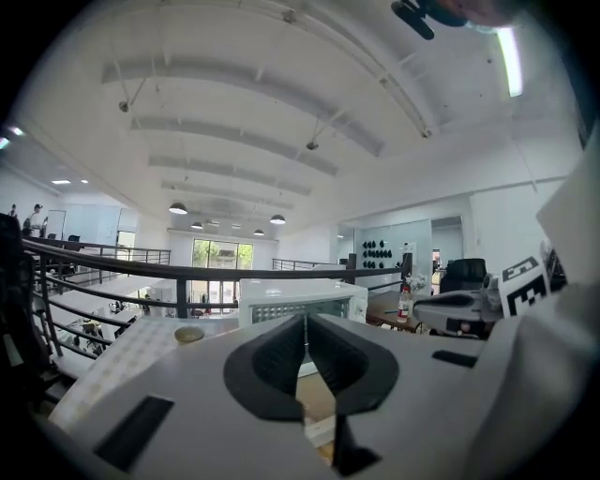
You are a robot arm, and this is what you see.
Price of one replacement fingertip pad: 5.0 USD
Measure the point at (241, 155) to the oven at (301, 299), straight line.
=> Somewhere around 4.00 m.
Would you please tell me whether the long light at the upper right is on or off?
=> The long light is on.
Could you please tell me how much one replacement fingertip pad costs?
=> 5.0 USD
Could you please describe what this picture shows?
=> A wide-angle view from behind a gripper shows a large indoor space with a high, beamed ceiling, a railing, a boxy appliance and an office chair.
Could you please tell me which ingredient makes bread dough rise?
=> Yeast
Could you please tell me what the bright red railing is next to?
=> The railing is dark, not red.
